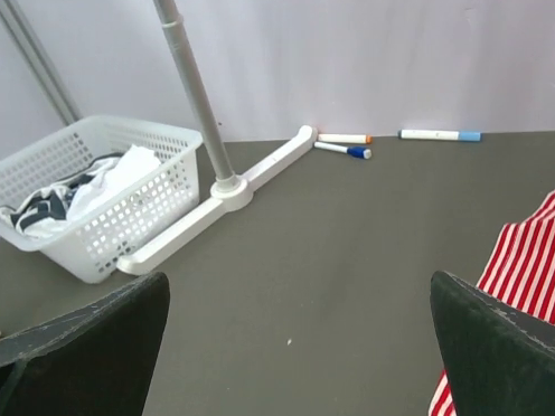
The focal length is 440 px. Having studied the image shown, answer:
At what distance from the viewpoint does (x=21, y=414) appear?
0.243 feet

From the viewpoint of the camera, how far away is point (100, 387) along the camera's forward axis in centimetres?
10.1

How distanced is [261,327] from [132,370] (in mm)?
334

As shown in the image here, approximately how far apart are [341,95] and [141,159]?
0.33 m

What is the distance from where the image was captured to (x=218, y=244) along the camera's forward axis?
22.77 inches

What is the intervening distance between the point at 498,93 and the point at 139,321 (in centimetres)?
60.7

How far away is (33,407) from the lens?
3.04 inches

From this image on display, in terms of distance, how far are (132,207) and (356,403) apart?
1.161 ft

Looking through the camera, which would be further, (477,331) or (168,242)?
(168,242)

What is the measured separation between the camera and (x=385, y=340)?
1.278 ft

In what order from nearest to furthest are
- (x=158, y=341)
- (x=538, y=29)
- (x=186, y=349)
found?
(x=158, y=341) < (x=186, y=349) < (x=538, y=29)

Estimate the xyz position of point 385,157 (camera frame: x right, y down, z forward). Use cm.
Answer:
(16.1, -7.5, 64.3)

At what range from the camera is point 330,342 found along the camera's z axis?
0.40 m

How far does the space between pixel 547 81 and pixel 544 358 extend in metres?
0.60

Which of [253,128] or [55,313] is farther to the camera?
[253,128]

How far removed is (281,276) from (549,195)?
315mm

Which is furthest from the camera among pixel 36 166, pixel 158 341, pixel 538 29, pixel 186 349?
pixel 36 166

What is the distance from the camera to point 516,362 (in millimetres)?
85

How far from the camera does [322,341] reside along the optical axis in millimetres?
408

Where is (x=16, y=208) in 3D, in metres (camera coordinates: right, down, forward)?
(-0.429, 0.001, 0.750)

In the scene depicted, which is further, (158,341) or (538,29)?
(538,29)

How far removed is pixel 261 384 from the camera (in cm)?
39.0

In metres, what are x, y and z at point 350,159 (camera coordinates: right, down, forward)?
(0.112, -0.074, 0.664)
